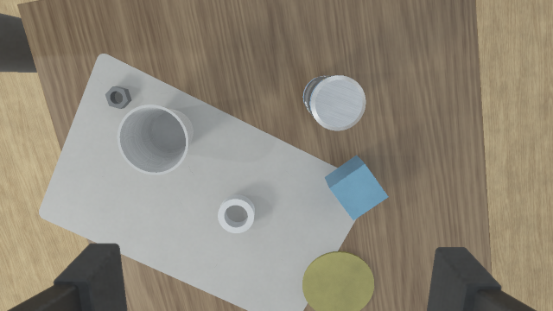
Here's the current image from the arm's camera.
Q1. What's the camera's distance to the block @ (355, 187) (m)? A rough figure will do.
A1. roughly 0.45 metres

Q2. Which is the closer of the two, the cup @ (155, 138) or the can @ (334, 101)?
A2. the can

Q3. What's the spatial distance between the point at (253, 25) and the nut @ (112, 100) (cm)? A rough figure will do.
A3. roughly 21 centimetres

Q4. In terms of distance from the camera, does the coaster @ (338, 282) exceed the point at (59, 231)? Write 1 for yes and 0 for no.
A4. 0

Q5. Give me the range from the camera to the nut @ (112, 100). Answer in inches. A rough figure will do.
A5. roughly 19 inches

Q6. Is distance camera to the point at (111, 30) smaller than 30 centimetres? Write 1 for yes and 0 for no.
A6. 0

